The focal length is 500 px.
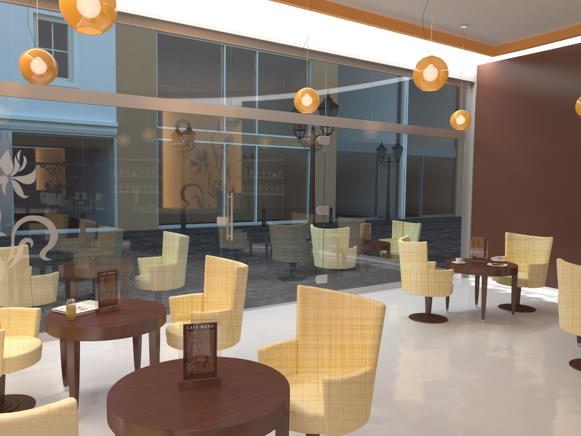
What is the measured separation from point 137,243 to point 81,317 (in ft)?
6.92

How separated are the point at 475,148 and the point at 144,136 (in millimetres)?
5925

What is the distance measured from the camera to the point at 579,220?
24.6 ft

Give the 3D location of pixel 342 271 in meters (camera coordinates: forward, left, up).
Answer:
(7.53, -0.79, -0.80)

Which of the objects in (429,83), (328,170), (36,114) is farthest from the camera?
(328,170)

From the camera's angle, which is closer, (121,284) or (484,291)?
(121,284)

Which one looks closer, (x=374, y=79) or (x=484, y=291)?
(x=484, y=291)

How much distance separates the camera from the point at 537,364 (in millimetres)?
4770

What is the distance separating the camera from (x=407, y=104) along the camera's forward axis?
808cm

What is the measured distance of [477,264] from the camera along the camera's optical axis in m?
6.39

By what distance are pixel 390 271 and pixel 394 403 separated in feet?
14.2

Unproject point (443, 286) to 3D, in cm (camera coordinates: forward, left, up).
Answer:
(600, -182, -82)

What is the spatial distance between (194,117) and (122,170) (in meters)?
1.08

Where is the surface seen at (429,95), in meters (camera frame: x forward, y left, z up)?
(8.35, -2.30, 2.03)

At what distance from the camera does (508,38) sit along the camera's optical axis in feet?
26.0

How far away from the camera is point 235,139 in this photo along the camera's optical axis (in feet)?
20.9

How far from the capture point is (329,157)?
7246mm

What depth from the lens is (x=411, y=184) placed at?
825 centimetres

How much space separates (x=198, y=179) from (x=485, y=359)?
12.3 ft

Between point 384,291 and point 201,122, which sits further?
point 384,291

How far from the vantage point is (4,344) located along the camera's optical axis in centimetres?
374

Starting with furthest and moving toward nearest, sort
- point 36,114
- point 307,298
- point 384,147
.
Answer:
point 384,147 → point 36,114 → point 307,298

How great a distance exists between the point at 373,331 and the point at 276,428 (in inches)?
29.5
